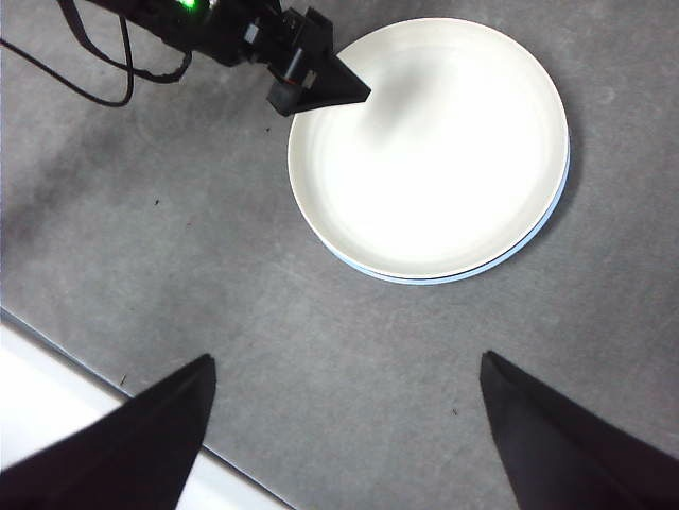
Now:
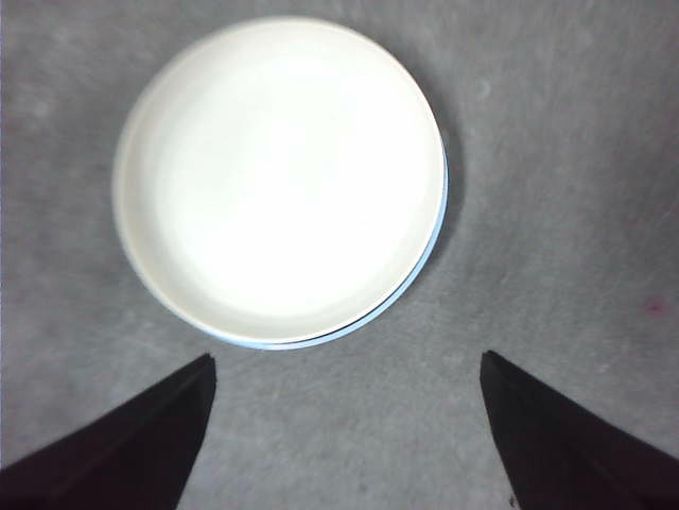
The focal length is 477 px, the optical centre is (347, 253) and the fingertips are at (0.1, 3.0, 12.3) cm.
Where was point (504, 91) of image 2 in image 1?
[627, 99]
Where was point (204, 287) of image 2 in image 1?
[343, 230]
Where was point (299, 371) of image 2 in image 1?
[412, 310]
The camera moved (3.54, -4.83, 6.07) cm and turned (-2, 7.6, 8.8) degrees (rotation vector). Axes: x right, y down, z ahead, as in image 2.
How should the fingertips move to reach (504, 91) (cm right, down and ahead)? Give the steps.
Match in image 1: (627, 99)
Lens distortion: small
Corrected for the turn = (627, 99) rotated by (2, -7.6, -8.8) degrees = (525, 56)
Shift in y = 56 - 91 = -35 px
Pixels from centre = 56 - 253 = -197 px
Depth = (focal length * move down - pixels from centre * move ahead) / shift = (477 * (-4.83) - (-197) * 6.07) / (-35) = (-2303.91 - (-1195.79)) / (-35) = -1108.12 / (-35) = 31.7 cm
Right of the camera ≈ 10.3 cm
Down from the camera ≈ -10.7 cm
From the fingertips = (right, down, depth) - fingertips = (10.3, -10.7, 31.7) - (0.1, 3.0, 12.3) = (10.2, -13.7, 19.4) cm
Would the fingertips close on that exact spot? no
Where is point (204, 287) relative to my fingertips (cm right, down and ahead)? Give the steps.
Match in image 1: (343, 230)
Lens distortion: small
Corrected for the turn = (343, 230) rotated by (2, -7.6, -8.8) degrees = (275, 219)
Shift in x = 275 - 204 = 71 px
Pixels from centre = 275 - 347 = -72 px
Depth = (focal length * move right - pixels from centre * move ahead) / shift = (477 * 3.54 - (-72) * 6.07) / 71 = (1688.58 - (-437.04)) / 71 = 2125.62 / 71 = 29.9 cm
Right of the camera = (x - centre x) * depth / focal length = (204 - 347) * 29.9 / 477 = -9.0 cm
Down from the camera = (y - centre y) * depth / focal length = (287 - 253) * 29.9 / 477 = 2.1 cm
From the fingertips = (right, down, depth) - fingertips = (-9.0, 2.1, 29.9) - (0.1, 3.0, 12.3) = (-9.1, -0.9, 17.6) cm
Would the fingertips close on that exact spot? no
